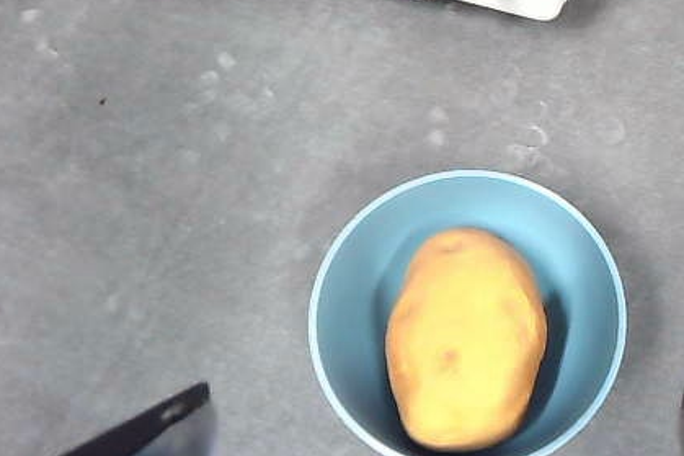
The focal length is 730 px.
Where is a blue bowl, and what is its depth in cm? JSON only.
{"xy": [368, 255], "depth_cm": 31.2}
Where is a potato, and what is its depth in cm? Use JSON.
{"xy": [466, 332], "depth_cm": 27.5}
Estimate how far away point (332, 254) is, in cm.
29.2
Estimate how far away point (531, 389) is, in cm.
28.9
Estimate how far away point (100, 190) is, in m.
0.375
